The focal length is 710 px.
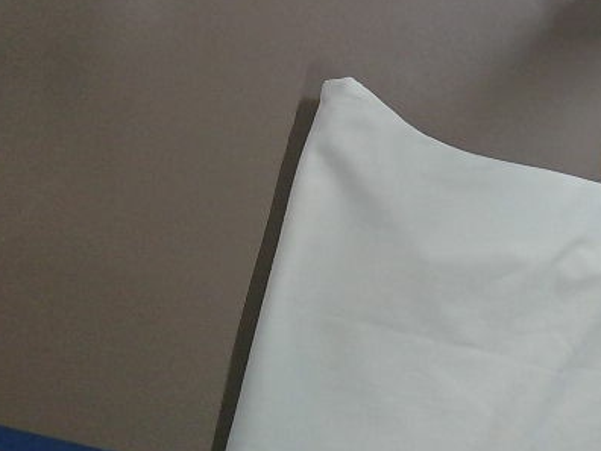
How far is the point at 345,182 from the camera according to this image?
1.296 feet

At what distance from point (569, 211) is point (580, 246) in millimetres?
23

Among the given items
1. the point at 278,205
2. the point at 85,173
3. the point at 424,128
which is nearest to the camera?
the point at 85,173

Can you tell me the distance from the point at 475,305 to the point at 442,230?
48 mm

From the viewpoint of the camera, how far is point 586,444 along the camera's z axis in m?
0.407

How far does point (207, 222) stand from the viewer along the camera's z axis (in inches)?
14.45

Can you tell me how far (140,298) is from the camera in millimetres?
350

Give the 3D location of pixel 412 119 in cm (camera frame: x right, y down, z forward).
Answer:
(6.7, -6.4, 41.9)

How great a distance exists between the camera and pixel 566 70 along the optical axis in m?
0.465

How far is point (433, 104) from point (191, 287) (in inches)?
7.21

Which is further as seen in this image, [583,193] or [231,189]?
[583,193]

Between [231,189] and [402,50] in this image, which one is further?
[402,50]

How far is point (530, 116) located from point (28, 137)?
29.8 cm

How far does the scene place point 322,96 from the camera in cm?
40.2

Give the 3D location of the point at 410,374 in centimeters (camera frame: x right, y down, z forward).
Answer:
(5.9, 8.0, 38.2)

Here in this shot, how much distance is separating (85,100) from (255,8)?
10.9cm

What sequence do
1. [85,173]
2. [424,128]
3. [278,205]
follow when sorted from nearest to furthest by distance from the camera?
[85,173] → [278,205] → [424,128]

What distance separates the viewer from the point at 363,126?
405 mm

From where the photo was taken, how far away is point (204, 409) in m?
0.348

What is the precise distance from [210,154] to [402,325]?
13.9 cm

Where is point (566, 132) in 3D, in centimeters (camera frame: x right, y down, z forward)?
(17.7, -6.1, 45.4)

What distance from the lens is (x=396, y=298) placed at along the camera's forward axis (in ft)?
1.278
